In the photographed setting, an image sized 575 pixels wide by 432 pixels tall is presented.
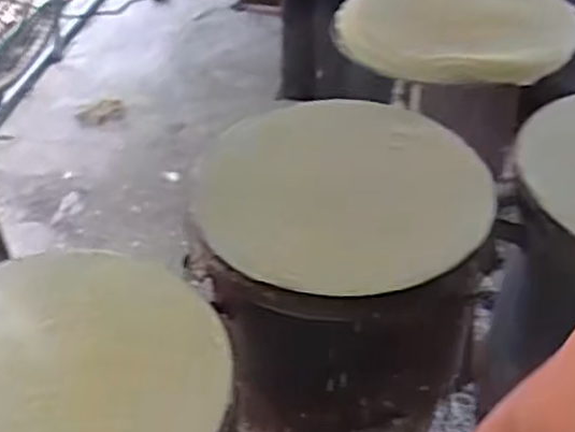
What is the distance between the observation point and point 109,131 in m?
2.607

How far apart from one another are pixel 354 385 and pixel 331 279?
0.220 m

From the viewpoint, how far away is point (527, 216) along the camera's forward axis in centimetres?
103.0

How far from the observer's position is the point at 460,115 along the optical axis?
51.76 inches

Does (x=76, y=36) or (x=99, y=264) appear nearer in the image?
(x=99, y=264)

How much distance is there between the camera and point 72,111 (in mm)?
2590

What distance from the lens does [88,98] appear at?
2.658 m

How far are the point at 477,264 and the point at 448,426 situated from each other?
0.860m

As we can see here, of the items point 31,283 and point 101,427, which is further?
point 31,283

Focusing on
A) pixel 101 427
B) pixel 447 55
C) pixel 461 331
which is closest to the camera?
pixel 101 427

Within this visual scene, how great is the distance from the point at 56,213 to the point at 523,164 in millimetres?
1570

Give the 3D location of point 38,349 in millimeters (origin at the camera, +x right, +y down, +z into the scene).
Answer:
(-260, 140, 766)

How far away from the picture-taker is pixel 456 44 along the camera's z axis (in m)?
1.152

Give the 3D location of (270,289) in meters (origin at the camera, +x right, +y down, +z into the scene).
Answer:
(-0.019, 0.085, 0.833)

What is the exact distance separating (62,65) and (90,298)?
2.043m

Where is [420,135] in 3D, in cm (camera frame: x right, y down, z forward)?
(19.2, -11.5, 103.6)

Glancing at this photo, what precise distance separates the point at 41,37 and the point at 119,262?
1.990 metres

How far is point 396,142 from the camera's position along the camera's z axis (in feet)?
3.309

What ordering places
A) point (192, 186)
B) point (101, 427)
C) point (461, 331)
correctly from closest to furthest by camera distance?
point (101, 427) < point (192, 186) < point (461, 331)

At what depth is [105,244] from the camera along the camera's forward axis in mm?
2230

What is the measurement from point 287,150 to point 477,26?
1.470ft

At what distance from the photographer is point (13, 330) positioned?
30.63 inches

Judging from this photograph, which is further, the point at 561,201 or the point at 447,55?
the point at 447,55
